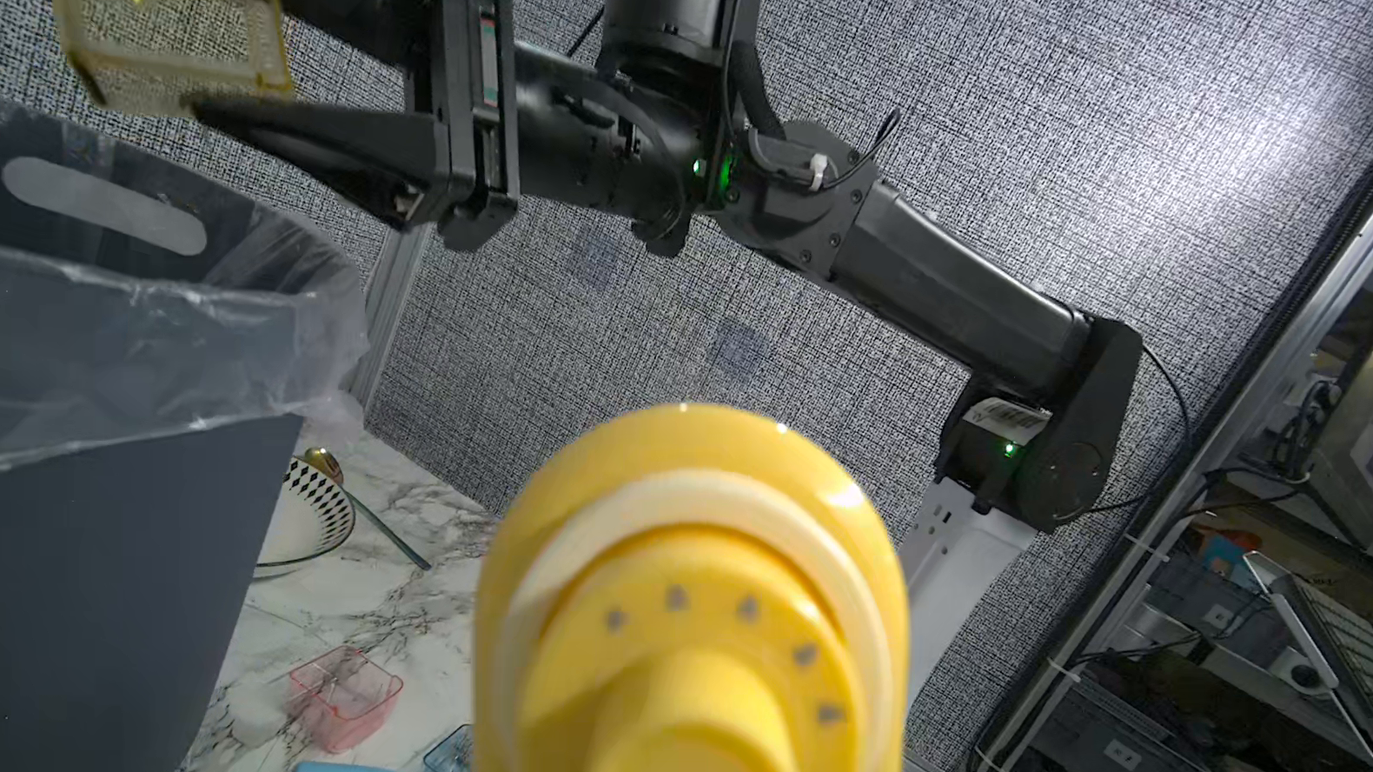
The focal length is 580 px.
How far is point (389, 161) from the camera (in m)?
0.204
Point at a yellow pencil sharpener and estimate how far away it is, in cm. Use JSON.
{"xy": [693, 591], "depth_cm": 5.7}
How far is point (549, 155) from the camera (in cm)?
25.0
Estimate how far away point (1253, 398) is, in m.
0.594
